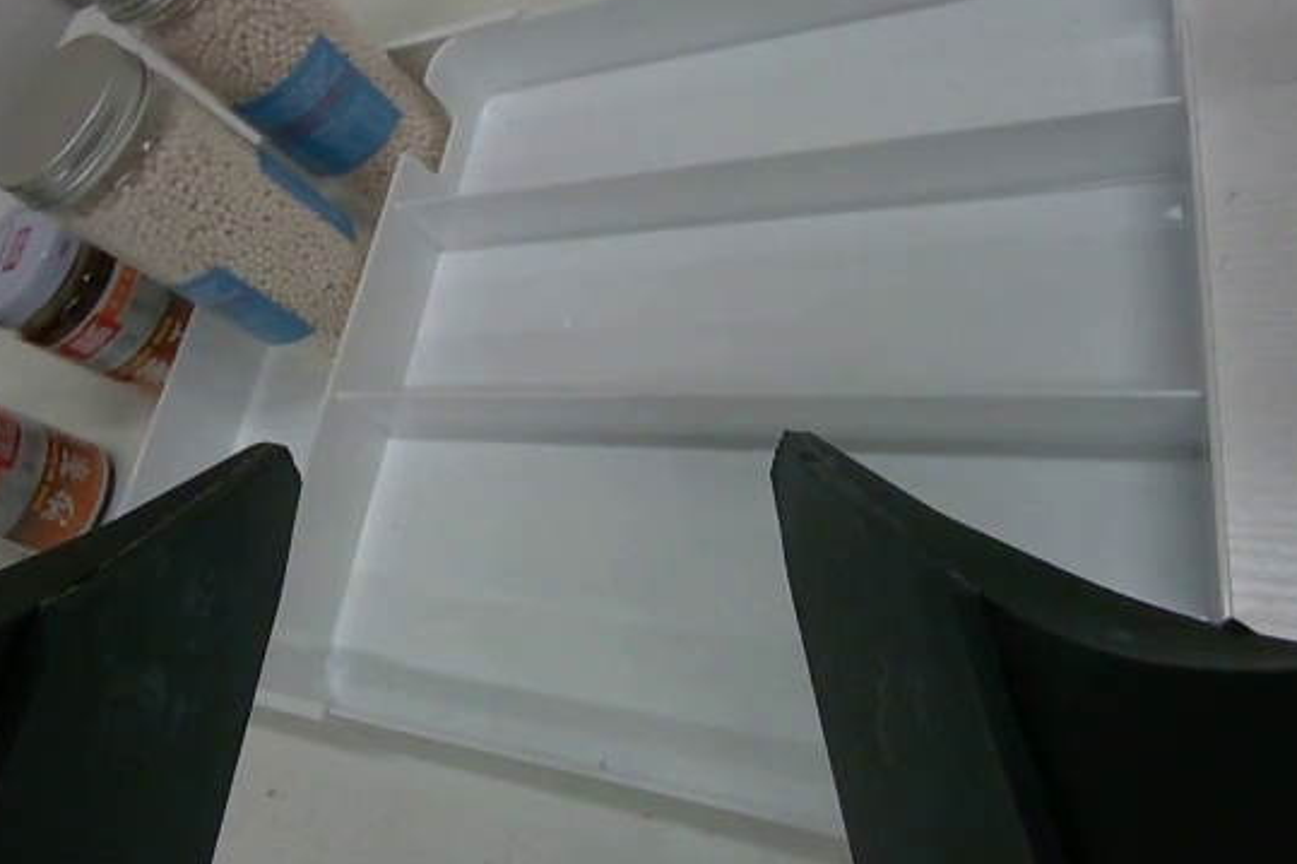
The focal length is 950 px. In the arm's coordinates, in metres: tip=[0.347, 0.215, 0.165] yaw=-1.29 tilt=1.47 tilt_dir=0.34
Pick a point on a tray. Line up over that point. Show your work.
Tray: at (857, 193)
Spot straight below the gripper: (819, 657)
Offset right in the image ~ 0.040 m
Offset up in the image ~ 0.134 m
Image right, in the arm's axes = (cos(yaw), sin(yaw)) = (cos(-1.29), sin(-1.29)) = (0.277, -0.961)
Image up, in the arm's axes = (-sin(yaw), cos(yaw)) = (0.961, 0.277)
Move = offset right * image right + offset up * image up = 0.040 * (0.277, -0.961) + 0.134 * (0.961, 0.277) = (0.140, -0.001) m
New position = tip + move = (0.347, 0.215) + (0.140, -0.001) = (0.487, 0.214) m
Distance to move = sqrt(0.140**2 + (-0.001)**2) = 0.140 m
Already lined up (within 0.02 m)? 0.140 >= 0.02, so no
